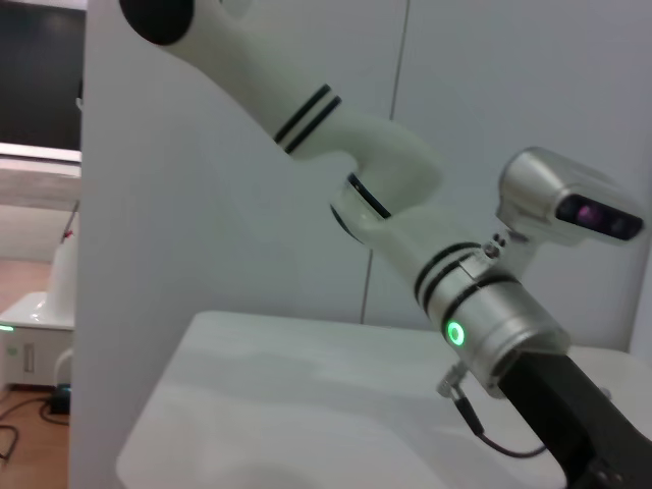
* **depth at the spot at (15, 268):** 377.2 centimetres
* **greater camera distance (the spot at (340, 254), the spot at (29, 128)):** the spot at (29, 128)
* **Distance (the spot at (513, 47), the spot at (340, 254)):** 35.4 centimetres
* **Euclidean distance the spot at (29, 128) to the spot at (91, 423):** 467.0 centimetres
* **the spot at (91, 423) depth from viewpoint:** 88.2 centimetres
* **the spot at (513, 47) camera range:** 81.2 centimetres
* **depth reading for the spot at (631, 163):** 85.7 centimetres
